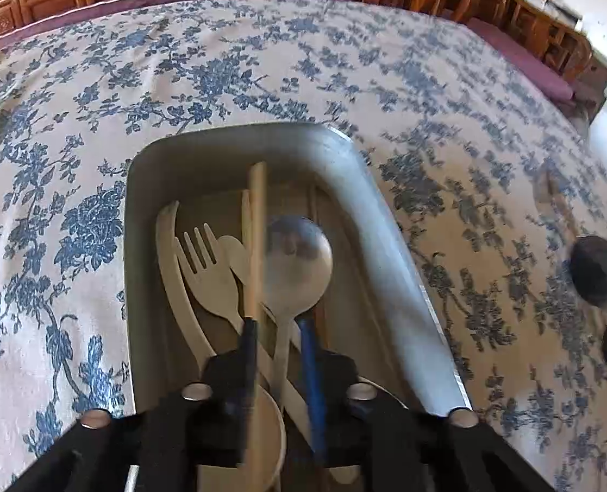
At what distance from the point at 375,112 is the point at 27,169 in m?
0.321

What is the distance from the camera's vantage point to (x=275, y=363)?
155 millimetres

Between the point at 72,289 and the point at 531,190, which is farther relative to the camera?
the point at 531,190

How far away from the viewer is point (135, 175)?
0.151 m

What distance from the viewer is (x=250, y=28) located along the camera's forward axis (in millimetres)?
375

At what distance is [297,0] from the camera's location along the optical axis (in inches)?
18.41

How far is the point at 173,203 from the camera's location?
19.1cm

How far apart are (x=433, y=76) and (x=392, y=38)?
4.48 inches

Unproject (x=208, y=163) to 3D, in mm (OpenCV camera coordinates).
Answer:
(-55, -49, 188)

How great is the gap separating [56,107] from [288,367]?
1.085 ft

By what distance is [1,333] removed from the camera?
140mm

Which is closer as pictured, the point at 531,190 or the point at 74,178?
the point at 74,178

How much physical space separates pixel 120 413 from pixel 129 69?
1.111ft

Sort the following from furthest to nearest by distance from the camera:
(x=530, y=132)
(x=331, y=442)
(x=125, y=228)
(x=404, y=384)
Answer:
(x=530, y=132) → (x=404, y=384) → (x=125, y=228) → (x=331, y=442)

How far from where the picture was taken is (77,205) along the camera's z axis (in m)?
0.196

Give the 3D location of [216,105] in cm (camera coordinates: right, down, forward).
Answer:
(-7.4, -12.3, 26.6)

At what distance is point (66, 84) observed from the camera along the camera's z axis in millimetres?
274

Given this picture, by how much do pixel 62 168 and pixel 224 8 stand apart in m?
0.379

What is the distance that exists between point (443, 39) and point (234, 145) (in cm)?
51.5

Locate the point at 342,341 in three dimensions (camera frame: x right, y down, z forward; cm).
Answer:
(2.2, 5.2, 17.6)

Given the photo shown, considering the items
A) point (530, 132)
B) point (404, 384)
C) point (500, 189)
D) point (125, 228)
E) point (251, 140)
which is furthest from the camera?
point (530, 132)

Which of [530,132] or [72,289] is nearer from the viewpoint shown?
[72,289]

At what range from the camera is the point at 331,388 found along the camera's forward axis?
0.083 m
